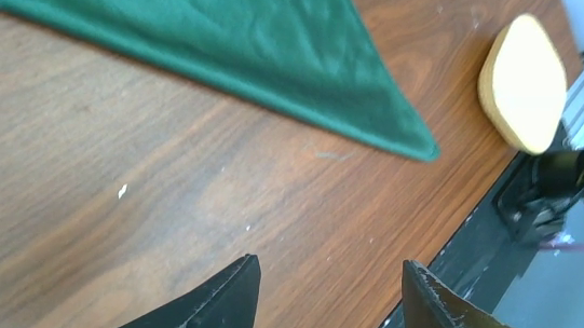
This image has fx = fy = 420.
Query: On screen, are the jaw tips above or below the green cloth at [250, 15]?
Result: The jaw tips appear below the green cloth at [250, 15] in the photo.
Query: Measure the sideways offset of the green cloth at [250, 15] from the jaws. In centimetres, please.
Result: Something like 7 cm left.
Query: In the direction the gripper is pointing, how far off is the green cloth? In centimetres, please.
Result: 23 cm from the fingertips.
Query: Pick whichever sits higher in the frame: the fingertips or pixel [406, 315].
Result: The fingertips are higher in the frame.
